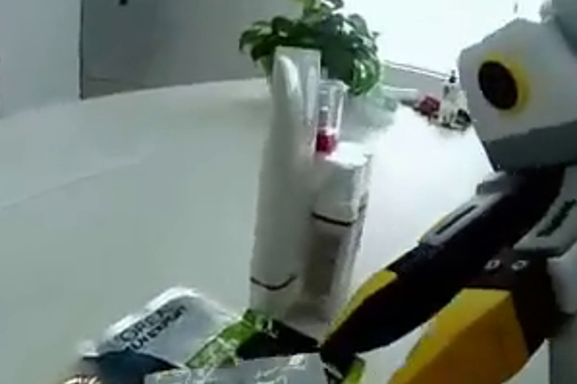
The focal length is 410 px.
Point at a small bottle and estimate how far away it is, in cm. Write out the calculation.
Position in the image: (336, 224)
Endpoints: (308, 228), (360, 236)
Apparent size = √((360 − 308)² + (236 − 228)²) = 53 px
True size ≈ 3.6 cm
Depth = focal length × true size / apparent size = 410 × 3.6 / 53 = 27.8 cm
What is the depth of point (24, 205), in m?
0.438
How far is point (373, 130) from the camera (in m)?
0.930
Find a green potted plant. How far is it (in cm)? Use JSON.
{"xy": [344, 41], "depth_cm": 94.8}
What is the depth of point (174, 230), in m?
0.406
